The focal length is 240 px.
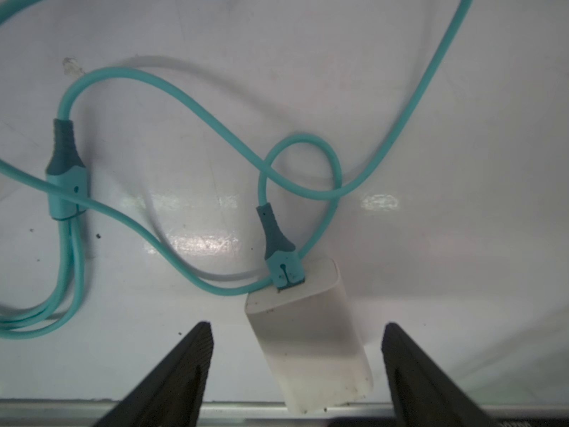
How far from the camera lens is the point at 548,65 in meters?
0.09

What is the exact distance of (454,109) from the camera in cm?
10.1

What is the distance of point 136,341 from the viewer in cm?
14.6

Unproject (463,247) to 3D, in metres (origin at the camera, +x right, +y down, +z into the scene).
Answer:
(0.093, 0.016, 0.120)

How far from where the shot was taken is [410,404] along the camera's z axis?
0.08 meters

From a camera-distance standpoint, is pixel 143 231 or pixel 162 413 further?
pixel 143 231

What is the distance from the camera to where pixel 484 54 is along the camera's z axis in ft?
0.31

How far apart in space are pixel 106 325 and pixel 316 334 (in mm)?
121

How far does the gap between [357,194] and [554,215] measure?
10.1cm

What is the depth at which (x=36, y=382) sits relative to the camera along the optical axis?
0.521 feet

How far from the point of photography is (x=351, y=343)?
0.349 ft

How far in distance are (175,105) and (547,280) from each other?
207 mm

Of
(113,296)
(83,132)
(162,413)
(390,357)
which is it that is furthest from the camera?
(113,296)

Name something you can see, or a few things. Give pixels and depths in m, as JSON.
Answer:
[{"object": "white charger", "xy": [307, 344], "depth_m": 0.107}]

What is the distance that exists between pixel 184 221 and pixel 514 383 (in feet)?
0.70

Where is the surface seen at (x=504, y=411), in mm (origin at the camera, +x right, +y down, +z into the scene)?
(141, 118, 149)

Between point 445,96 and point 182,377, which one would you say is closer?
point 182,377

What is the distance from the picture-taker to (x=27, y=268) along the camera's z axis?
0.444ft
